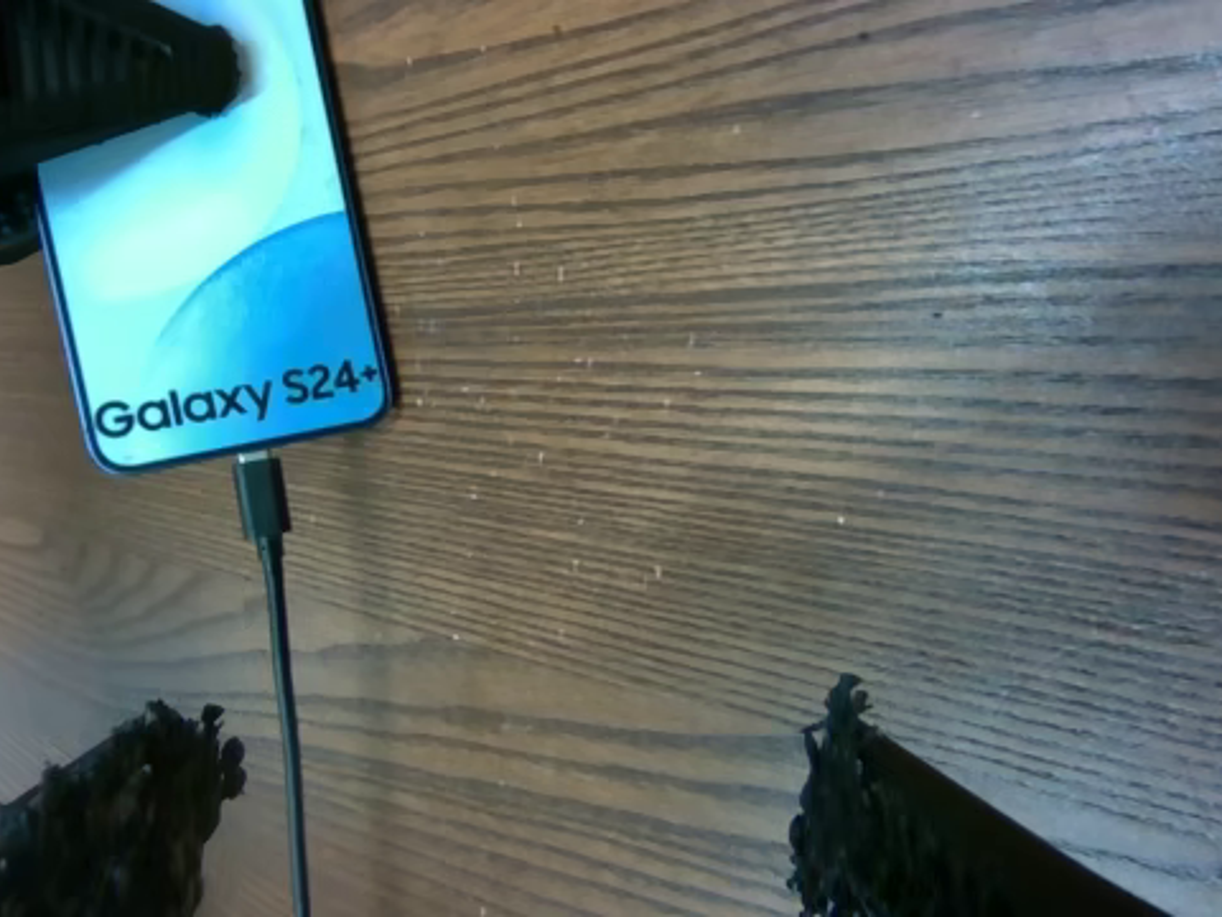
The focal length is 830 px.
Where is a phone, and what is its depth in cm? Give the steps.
Pixel: (202, 225)
Edge pixels: (45, 258), (355, 196)
Size in pixels = √((355 − 45)² + (258 − 196)²) = 316 px
Real size ≈ 8.7 cm
Depth = focal length × real size / size in pixels = 830 × 8.7 / 316 = 22.9 cm
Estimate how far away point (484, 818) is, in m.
0.232
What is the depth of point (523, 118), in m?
0.187
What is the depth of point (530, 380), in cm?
19.8
